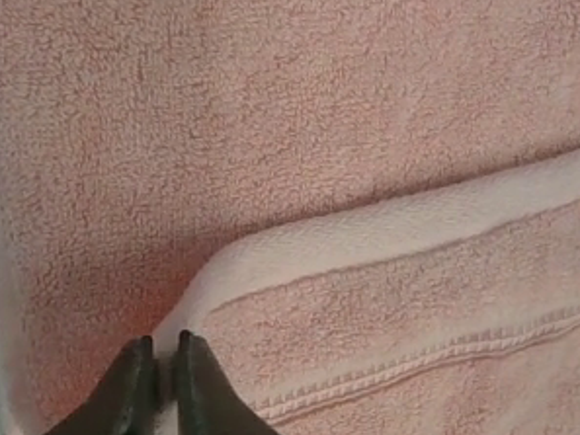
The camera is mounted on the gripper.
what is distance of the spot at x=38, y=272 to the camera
6.3 in
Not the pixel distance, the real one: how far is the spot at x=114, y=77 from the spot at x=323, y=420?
4.4 in
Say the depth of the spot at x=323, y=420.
8.4 in
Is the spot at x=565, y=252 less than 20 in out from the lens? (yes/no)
Yes
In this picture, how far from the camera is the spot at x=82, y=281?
6.5 in
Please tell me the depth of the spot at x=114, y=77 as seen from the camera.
6.1 in
